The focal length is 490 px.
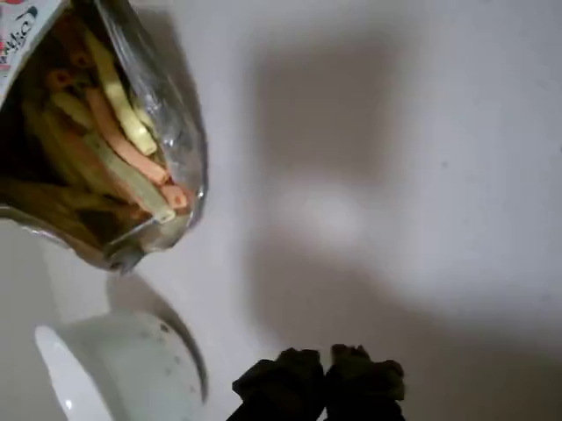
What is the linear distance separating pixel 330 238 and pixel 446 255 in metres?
0.042

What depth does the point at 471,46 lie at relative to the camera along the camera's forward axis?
4.28 inches

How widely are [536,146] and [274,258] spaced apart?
0.109 metres

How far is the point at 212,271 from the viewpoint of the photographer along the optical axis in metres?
0.213

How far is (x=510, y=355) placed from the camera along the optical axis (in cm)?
13.0

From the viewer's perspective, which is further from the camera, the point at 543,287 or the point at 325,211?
the point at 325,211

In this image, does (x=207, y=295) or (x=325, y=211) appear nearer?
(x=325, y=211)

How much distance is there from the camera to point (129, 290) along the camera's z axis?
0.945ft

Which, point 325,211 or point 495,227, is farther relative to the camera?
point 325,211

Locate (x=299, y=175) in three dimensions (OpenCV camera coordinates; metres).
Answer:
(-0.006, -0.011, 0.160)

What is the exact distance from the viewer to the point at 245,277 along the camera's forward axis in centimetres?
19.9

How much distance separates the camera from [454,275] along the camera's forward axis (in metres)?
0.135

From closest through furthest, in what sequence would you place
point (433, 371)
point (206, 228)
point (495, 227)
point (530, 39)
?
point (530, 39), point (495, 227), point (433, 371), point (206, 228)

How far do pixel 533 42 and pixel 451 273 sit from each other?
7.1cm

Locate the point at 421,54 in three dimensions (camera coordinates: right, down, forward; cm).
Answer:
(2.7, -4.0, 11.8)

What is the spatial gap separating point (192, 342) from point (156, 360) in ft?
0.130

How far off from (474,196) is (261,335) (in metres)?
0.122

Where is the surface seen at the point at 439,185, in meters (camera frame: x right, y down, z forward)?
(0.034, -0.006, 0.129)

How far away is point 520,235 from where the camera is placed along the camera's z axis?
0.118 m

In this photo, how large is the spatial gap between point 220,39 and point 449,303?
0.119 metres

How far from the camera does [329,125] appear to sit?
0.476 feet

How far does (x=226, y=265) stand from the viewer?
0.204 m

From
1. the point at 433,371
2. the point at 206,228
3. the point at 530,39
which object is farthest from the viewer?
the point at 206,228
